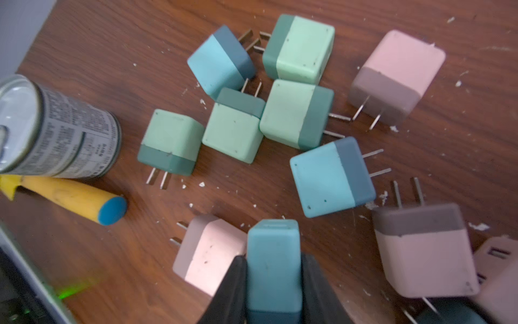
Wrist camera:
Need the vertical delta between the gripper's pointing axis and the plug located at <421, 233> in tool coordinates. 0.3in up
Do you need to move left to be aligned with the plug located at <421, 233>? no
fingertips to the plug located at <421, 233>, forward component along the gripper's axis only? 0.6in
